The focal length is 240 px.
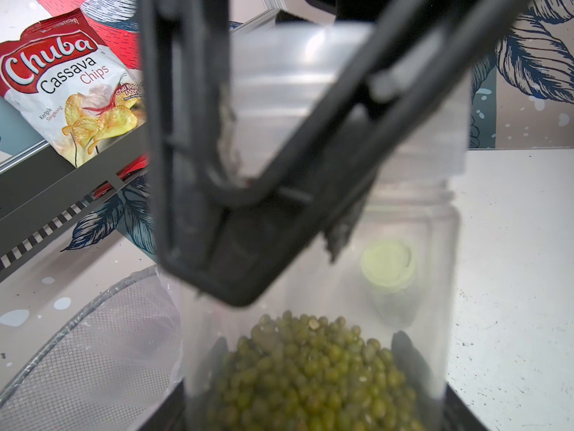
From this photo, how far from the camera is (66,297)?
51.8 centimetres

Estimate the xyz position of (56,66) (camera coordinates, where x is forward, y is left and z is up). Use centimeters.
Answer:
(40.0, 35.8, 21.7)

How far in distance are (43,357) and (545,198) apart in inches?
28.83

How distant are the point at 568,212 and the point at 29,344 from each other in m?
0.97

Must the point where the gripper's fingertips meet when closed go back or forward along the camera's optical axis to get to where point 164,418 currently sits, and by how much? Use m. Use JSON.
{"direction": "back", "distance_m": 0.032}

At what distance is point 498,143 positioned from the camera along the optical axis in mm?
564

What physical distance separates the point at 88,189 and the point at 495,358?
0.60m

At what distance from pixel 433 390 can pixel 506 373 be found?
337 mm

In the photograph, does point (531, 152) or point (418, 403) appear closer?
point (418, 403)

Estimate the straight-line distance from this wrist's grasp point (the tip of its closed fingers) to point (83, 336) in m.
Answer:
0.32

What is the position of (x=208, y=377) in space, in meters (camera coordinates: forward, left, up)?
(0.081, 0.025, -0.049)

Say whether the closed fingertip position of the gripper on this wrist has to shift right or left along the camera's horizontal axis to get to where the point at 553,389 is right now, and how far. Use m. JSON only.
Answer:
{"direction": "right", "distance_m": 0.289}

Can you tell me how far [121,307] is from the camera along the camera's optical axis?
300mm

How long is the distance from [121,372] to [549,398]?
1.624 feet

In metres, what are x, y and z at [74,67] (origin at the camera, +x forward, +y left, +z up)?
(0.408, 0.338, 0.221)

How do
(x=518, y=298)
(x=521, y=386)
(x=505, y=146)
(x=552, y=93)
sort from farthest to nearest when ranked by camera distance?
(x=505, y=146), (x=552, y=93), (x=518, y=298), (x=521, y=386)

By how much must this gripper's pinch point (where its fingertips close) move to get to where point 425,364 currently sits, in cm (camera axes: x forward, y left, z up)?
(5.6, -8.2, -4.1)

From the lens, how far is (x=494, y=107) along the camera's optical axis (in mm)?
525

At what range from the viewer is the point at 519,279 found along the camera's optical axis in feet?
1.09

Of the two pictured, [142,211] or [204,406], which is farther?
[142,211]

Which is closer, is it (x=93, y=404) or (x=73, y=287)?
(x=93, y=404)

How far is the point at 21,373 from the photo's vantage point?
0.861 feet

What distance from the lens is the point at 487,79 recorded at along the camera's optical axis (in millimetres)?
500

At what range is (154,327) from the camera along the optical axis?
1.050 feet

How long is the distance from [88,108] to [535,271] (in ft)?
2.39

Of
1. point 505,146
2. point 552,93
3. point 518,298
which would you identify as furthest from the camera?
point 505,146

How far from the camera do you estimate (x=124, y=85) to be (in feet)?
1.40
